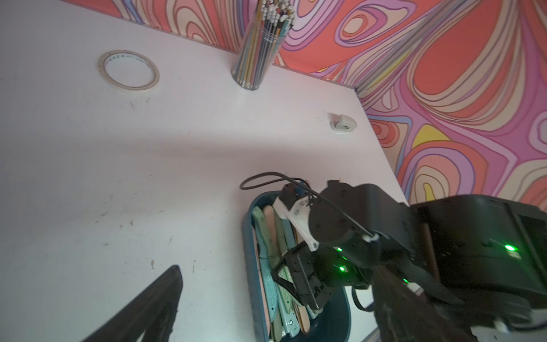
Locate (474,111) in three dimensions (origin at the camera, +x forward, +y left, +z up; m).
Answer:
(0.578, -0.606, 0.161)

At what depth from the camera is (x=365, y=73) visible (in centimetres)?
81.5

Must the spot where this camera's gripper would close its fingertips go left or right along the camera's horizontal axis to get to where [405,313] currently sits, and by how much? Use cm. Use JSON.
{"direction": "right", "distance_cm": 4.8}

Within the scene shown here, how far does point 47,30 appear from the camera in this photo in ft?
1.045

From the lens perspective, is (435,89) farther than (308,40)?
Yes

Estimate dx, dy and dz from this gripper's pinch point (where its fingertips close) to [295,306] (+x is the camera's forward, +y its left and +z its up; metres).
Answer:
(0.233, -0.035, -0.172)

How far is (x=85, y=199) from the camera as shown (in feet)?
0.848

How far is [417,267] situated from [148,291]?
183 mm

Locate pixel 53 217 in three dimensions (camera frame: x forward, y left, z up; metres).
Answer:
(0.237, 0.275, -0.058)

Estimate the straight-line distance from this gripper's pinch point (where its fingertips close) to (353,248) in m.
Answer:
0.099

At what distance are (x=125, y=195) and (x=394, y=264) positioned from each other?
1.133 feet

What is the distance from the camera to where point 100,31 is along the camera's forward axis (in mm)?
363

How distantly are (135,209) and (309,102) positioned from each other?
1.764ft

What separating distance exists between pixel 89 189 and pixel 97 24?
12.39 inches

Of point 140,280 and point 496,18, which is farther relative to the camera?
point 496,18

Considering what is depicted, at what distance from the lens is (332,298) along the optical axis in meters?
0.345

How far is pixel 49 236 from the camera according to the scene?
230mm

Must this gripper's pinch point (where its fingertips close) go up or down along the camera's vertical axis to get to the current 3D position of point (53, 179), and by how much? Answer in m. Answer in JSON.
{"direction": "up", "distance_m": 0.036}

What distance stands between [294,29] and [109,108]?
1.676 feet

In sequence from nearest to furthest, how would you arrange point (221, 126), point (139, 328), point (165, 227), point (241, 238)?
1. point (139, 328)
2. point (165, 227)
3. point (241, 238)
4. point (221, 126)

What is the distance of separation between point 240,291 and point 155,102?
0.352m

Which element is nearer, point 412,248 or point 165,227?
point 412,248

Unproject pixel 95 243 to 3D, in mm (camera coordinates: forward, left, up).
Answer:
(246, 231, -91)

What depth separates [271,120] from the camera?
0.502 meters

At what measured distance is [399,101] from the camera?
0.751 m

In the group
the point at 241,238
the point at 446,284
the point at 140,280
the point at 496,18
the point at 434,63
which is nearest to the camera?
the point at 446,284

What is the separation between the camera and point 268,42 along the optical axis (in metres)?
0.404
